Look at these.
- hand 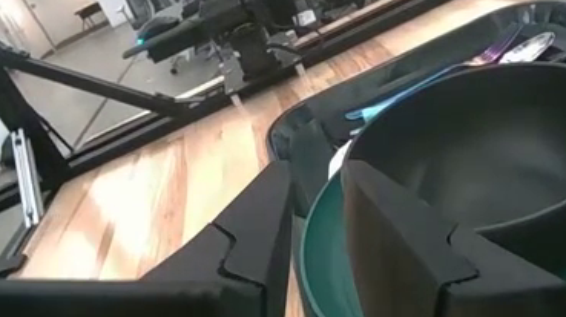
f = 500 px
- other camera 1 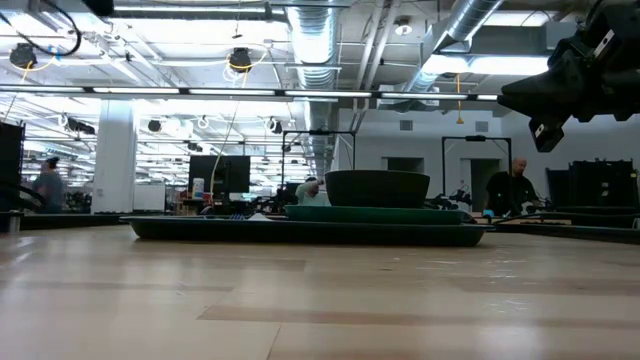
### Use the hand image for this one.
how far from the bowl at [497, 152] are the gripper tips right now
10.2 inches.

